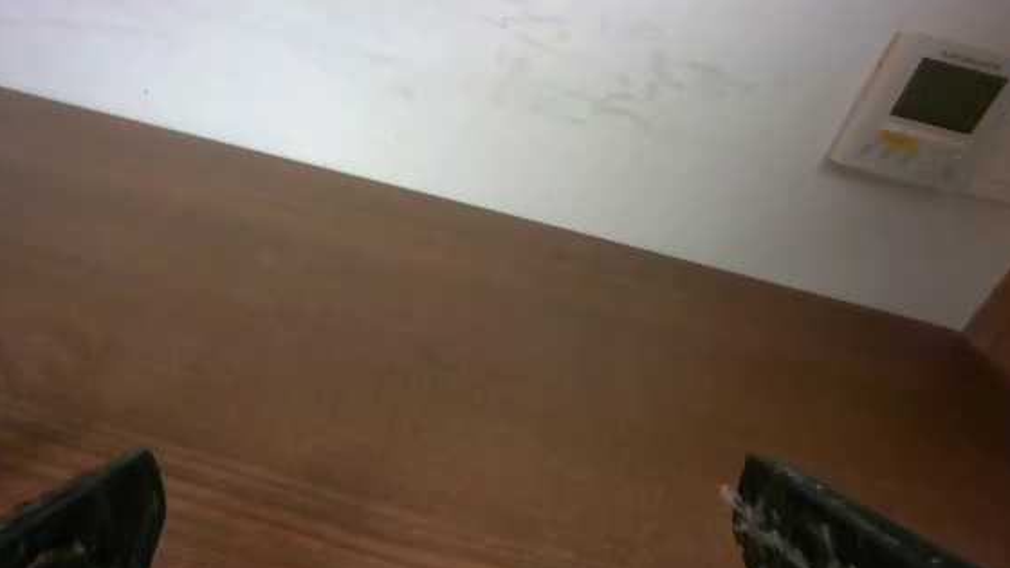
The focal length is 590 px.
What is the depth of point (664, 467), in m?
0.354
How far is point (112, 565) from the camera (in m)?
0.083
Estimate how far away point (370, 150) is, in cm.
60.6
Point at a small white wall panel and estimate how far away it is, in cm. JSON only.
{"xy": [944, 110], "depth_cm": 52.9}
